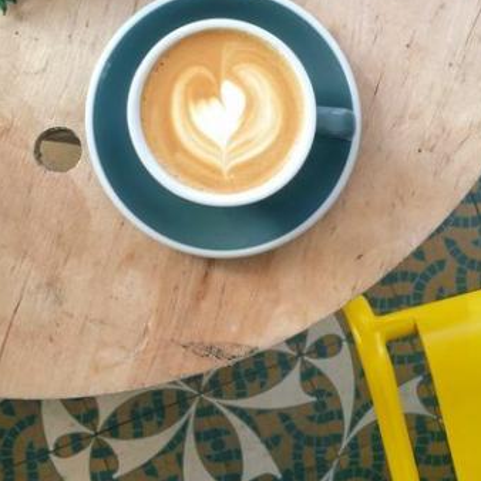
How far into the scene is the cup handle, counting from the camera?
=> Approx. 63.8 centimeters
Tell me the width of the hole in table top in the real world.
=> Approx. 2.6 centimeters
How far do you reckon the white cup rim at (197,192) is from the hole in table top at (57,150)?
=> Approx. 10.8 centimeters
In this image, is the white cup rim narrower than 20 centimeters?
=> Yes
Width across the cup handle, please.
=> Approx. 1.5 centimeters
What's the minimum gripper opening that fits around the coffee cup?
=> Approx. 9.6 centimeters
